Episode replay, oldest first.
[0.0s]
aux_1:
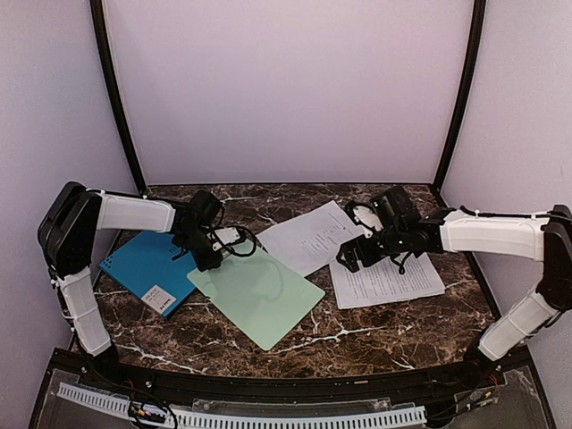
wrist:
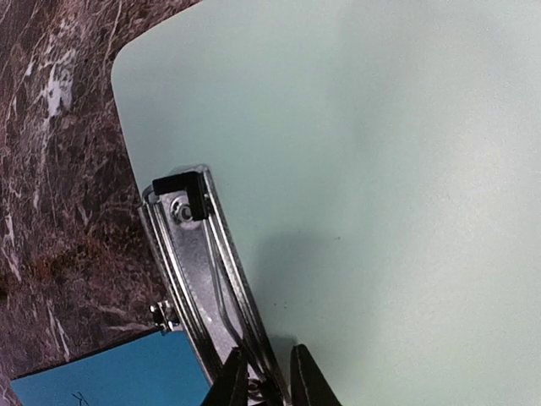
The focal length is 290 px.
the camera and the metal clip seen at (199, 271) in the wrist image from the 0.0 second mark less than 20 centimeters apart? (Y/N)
Y

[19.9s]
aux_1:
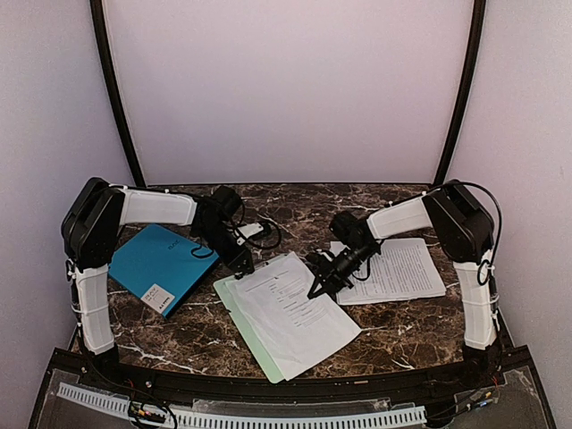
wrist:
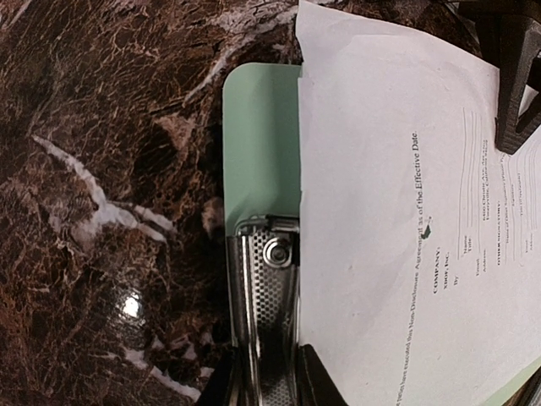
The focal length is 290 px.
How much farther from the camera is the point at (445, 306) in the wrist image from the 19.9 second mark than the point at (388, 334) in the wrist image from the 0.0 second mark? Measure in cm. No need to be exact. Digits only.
2

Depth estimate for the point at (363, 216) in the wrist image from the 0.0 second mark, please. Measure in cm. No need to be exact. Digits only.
9

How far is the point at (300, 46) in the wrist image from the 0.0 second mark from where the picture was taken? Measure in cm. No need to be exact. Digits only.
8

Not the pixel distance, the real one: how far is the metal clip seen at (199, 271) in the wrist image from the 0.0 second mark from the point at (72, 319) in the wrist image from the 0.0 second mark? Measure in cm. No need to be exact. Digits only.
10

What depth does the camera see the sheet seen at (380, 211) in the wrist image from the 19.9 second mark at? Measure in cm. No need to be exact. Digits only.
10

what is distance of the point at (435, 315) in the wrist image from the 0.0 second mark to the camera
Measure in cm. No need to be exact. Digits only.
8

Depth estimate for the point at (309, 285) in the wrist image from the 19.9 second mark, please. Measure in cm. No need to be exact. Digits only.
9

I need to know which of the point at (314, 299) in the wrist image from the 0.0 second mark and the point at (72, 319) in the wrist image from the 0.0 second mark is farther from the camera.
point at (72, 319) in the wrist image from the 0.0 second mark

